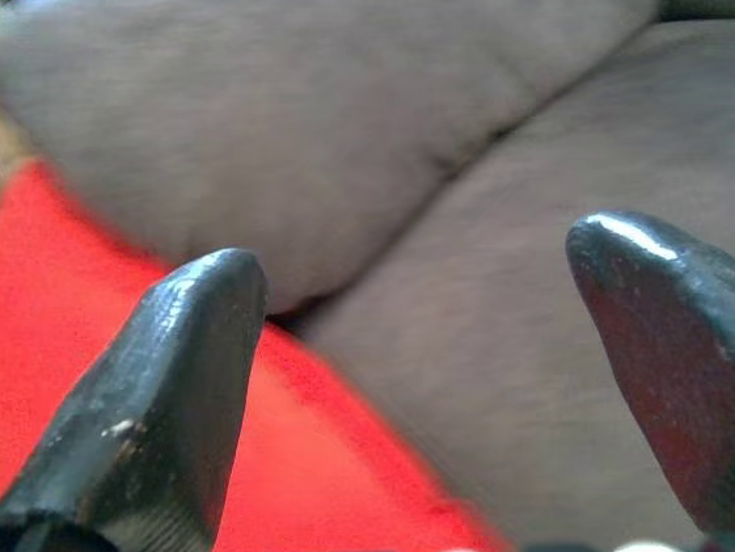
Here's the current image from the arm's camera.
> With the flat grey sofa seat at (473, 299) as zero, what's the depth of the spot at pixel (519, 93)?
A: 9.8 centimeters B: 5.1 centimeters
A
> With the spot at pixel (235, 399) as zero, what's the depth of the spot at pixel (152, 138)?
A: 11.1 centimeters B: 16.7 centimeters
B
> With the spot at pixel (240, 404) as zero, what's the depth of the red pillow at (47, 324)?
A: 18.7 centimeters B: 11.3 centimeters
A
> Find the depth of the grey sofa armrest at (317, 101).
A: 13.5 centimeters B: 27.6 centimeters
B
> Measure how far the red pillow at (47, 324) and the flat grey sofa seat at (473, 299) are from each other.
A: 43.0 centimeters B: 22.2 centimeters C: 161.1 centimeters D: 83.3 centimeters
B
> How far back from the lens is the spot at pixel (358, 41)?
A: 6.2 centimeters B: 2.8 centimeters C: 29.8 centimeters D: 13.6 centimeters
C
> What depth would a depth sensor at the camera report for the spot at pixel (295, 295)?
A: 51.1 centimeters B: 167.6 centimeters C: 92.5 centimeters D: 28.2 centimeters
D
